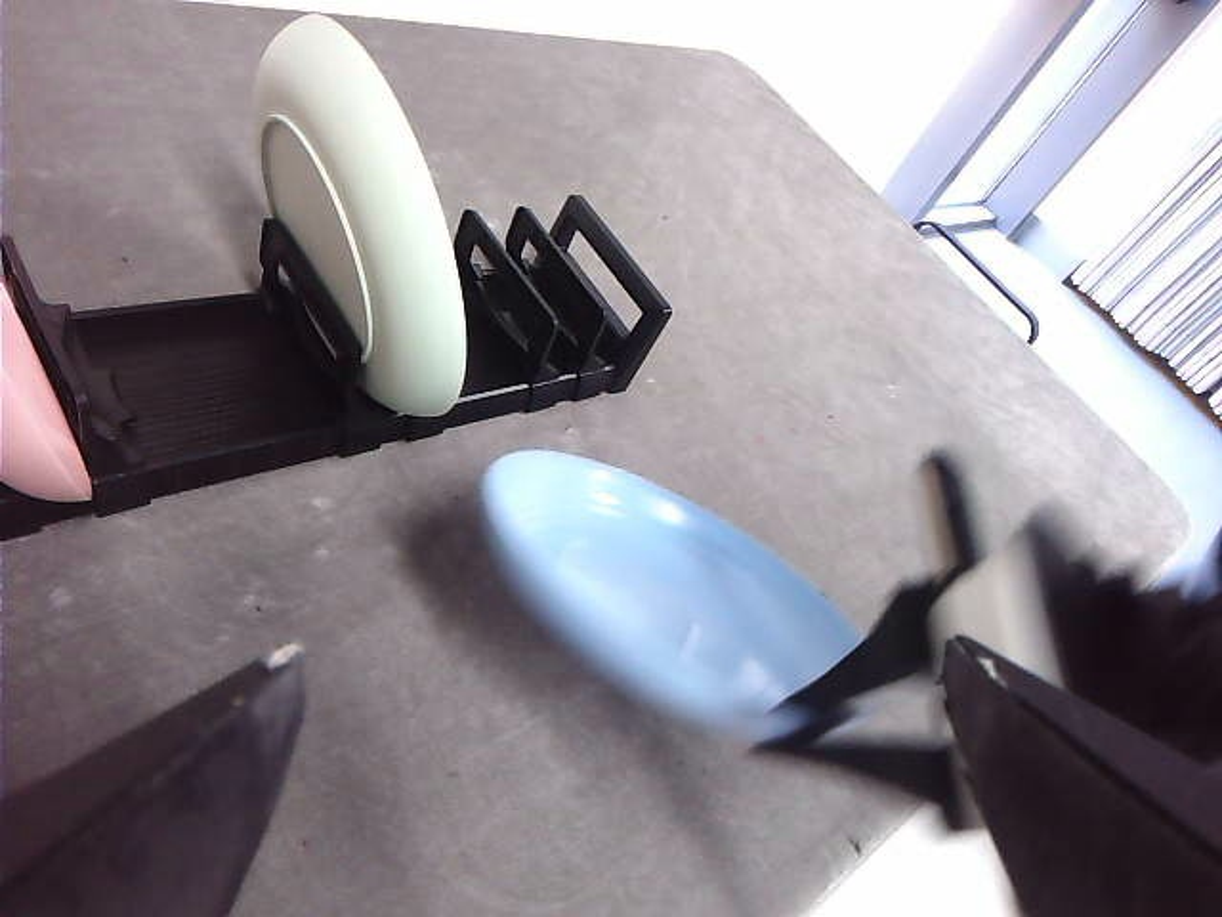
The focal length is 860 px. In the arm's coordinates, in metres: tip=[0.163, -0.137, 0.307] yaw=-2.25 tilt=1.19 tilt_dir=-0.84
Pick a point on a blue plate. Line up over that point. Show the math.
Blue plate: pixel (648, 585)
Going straight down, the gripper lands: below the image
Offset right in the image ≈ 0.101 m
Offset up in the image ≈ 0.206 m
Image right, in the arm's axes = (cos(yaw), sin(yaw)) = (cos(-2.25), sin(-2.25)) = (-0.628, -0.778)
Image up, in the arm's axes = (-sin(yaw), cos(yaw)) = (0.778, -0.628)
Move = offset right * image right + offset up * image up = 0.101 * (-0.628, -0.778) + 0.206 * (0.778, -0.628) = (0.097, -0.208) m
Goal = tip + move = (0.163, -0.137) + (0.097, -0.208) = (0.260, -0.345) m
Distance to move = sqrt(0.097^2 + (-0.208)^2) = 0.230 m
Lined up before the move (within 0.02 m)? 0.230 >= 0.02, so no
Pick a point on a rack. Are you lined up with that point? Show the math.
Rack: pixel (193, 384)
Going straight down, the gripper lands: below the image
Offset right in the image ≈ -0.148 m
Offset up in the image ≈ 0.302 m
Image right, in the arm's axes = (cos(yaw), sin(yaw)) = (cos(-2.25), sin(-2.25)) = (-0.628, -0.778)
Image up, in the arm's axes = (-sin(yaw), cos(yaw)) = (0.778, -0.628)
Move = offset right * image right + offset up * image up = -0.148 * (-0.628, -0.778) + 0.302 * (0.778, -0.628) = (0.328, -0.075) m
Goal = tip + move = (0.163, -0.137) + (0.328, -0.075) = (0.491, -0.212) m
Distance to move = sqrt(0.328^2 + (-0.075)^2) = 0.336 m
Lined up (within 0.02 m)? 0.336 >= 0.02, so no
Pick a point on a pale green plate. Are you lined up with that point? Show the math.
Pale green plate: pixel (361, 211)
Going straight down, the gripper lands: below the image
Offset right in the image ≈ -0.077 m
Offset up in the image ≈ 0.268 m
Image right, in the arm's axes = (cos(yaw), sin(yaw)) = (cos(-2.25), sin(-2.25)) = (-0.628, -0.778)
Image up, in the arm's axes = (-sin(yaw), cos(yaw)) = (0.778, -0.628)
Move = offset right * image right + offset up * image up = -0.077 * (-0.628, -0.778) + 0.268 * (0.778, -0.628) = (0.257, -0.108) m
Goal = tip + move = (0.163, -0.137) + (0.257, -0.108) = (0.420, -0.245) m
Distance to move = sqrt(0.257^2 + (-0.108)^2) = 0.279 m
Lined up (within 0.02 m)? 0.279 >= 0.02, so no
